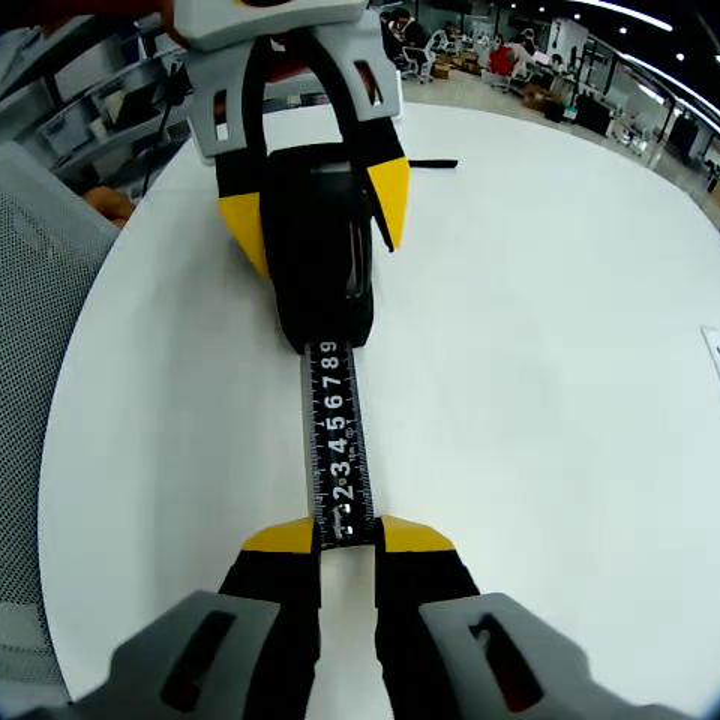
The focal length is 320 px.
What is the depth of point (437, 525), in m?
0.12
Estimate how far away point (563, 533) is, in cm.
11.3
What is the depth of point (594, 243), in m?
0.20
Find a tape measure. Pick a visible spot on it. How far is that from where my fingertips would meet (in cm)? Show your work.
Where the fingertips would meet: at (360, 516), depth ≈ 12.5 cm
Tape measure: at (335, 426), depth ≈ 13.3 cm
Forward = object depth − fingertip depth = 13.3 − 12.5 = 0.8 cm
Right of the fingertips ≈ -1.1 cm
Down from the fingertips ≈ -3.8 cm
Total distance = √(forward² + right² + down²) = √(0.8² + (-1.1)² + (-3.8)²) = 4.0 cm
